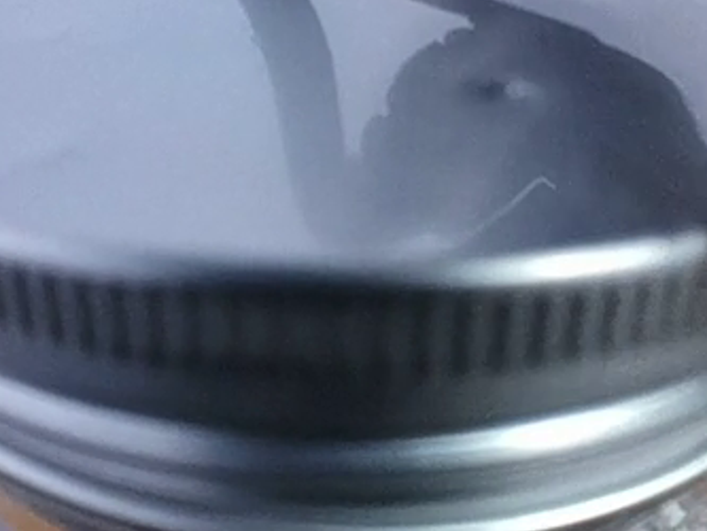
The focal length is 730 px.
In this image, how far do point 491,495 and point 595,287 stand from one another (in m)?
0.015

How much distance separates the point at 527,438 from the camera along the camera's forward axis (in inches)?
1.61

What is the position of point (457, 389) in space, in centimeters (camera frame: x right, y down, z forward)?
(0.5, 0.7, 3.8)

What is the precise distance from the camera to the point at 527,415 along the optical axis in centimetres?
4.0

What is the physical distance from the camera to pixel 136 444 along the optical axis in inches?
1.62

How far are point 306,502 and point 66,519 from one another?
0.058ft

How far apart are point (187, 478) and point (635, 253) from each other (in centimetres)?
2.8

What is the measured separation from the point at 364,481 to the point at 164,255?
18 millimetres

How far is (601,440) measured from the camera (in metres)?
0.042

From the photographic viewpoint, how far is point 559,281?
0.035 meters

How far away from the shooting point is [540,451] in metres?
0.042

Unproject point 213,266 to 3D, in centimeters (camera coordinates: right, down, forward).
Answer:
(-0.7, 0.0, 3.4)

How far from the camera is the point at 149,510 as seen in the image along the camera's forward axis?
0.142 ft

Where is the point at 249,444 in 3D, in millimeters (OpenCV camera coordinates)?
(-6, 10, 40)

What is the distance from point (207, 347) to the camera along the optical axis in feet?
0.120

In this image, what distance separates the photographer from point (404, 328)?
0.035 m
